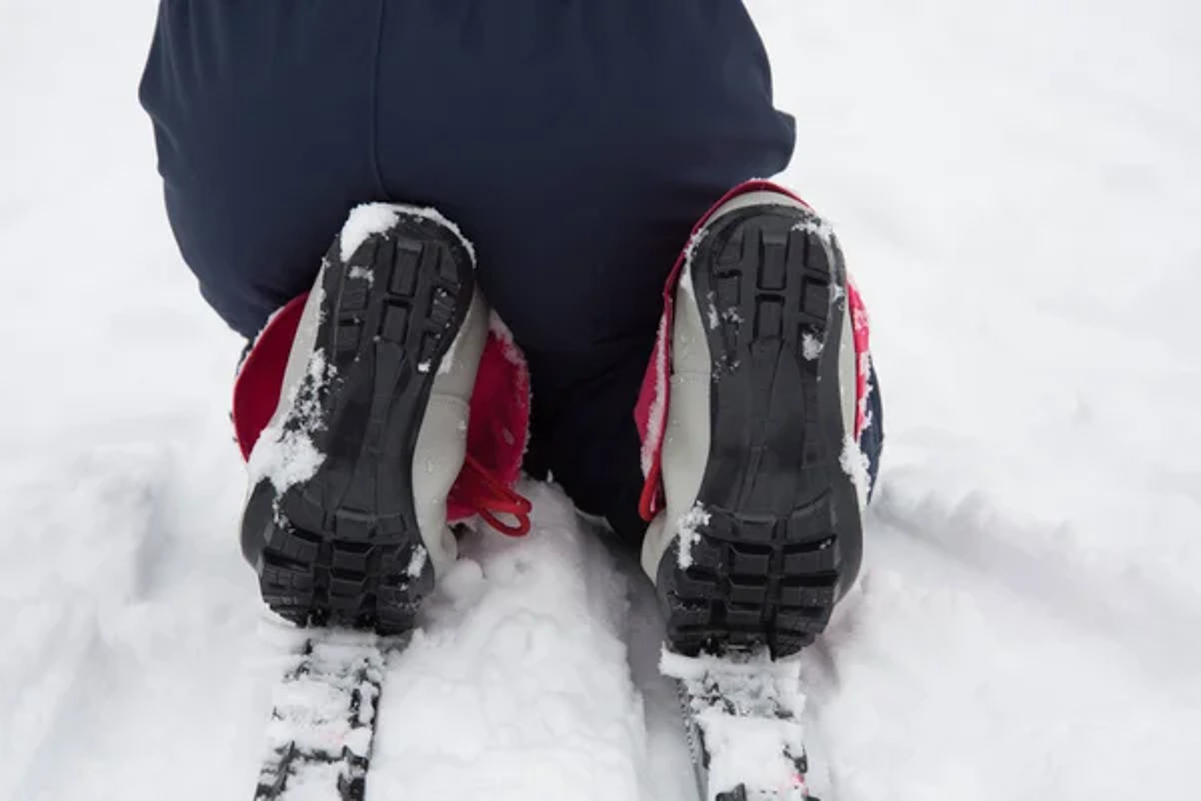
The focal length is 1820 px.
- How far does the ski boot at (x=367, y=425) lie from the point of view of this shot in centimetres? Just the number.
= 107.7
